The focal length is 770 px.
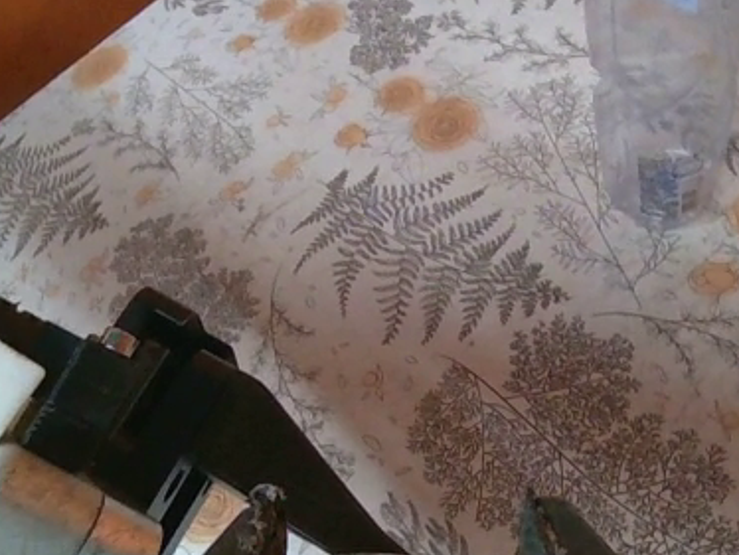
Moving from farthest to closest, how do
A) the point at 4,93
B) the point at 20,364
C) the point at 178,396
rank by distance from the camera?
the point at 4,93
the point at 178,396
the point at 20,364

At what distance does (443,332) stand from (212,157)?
20.7 cm

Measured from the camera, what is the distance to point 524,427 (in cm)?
33.1

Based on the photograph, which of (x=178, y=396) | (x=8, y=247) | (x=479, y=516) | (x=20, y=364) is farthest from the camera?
(x=8, y=247)

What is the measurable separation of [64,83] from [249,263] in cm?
26.5

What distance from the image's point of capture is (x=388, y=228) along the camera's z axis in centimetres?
41.4

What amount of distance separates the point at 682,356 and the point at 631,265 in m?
0.051

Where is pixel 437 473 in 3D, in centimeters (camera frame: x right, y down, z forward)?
(3.0, 8.5, 33.2)

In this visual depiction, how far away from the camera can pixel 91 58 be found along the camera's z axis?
1.941 ft

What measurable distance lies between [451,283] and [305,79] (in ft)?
0.637

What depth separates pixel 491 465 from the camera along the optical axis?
12.85 inches

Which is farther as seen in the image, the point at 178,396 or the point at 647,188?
the point at 647,188

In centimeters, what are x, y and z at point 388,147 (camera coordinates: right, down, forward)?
(1.1, -7.5, 44.5)

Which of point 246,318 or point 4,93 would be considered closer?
point 246,318

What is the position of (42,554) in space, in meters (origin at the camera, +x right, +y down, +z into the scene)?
(-0.038, 0.032, 0.089)

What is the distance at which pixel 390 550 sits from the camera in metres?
0.163

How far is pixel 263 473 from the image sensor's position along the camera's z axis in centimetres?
15.7

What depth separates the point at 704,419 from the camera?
30.9 cm

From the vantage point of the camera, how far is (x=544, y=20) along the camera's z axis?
0.462m

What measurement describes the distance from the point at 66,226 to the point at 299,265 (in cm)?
17.8

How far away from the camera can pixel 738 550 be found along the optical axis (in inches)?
11.02

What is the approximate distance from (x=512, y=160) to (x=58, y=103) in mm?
353

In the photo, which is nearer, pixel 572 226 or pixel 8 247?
pixel 572 226
